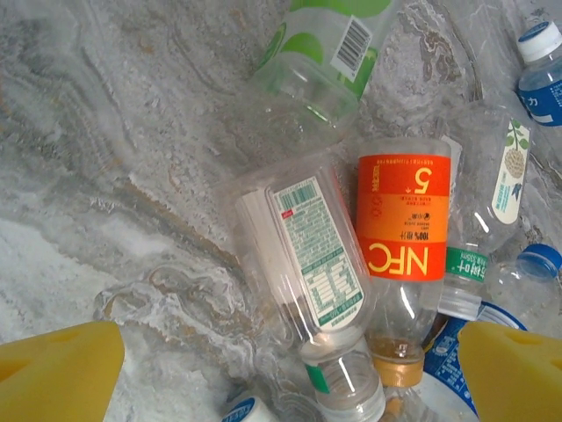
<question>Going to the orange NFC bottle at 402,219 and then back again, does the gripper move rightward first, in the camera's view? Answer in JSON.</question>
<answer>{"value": "yes"}</answer>
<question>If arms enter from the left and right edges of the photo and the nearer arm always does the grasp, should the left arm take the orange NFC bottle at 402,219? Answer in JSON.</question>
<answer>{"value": "no"}</answer>
